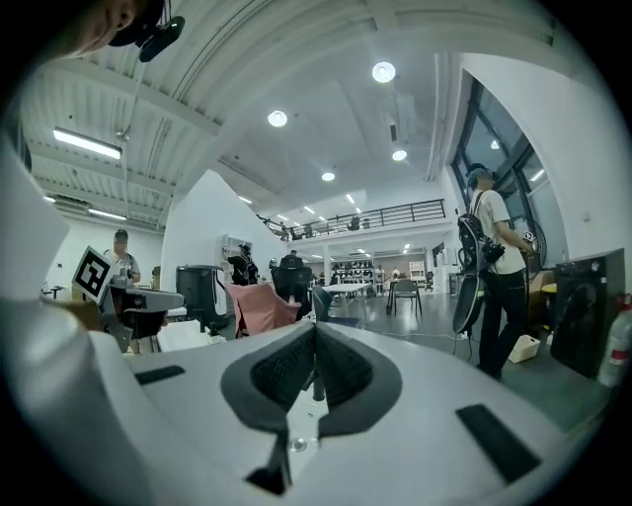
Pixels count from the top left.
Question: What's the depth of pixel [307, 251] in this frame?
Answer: The depth is 741 cm.

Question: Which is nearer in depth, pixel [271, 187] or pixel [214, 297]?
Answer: Should be pixel [214, 297].

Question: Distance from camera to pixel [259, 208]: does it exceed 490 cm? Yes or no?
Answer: yes

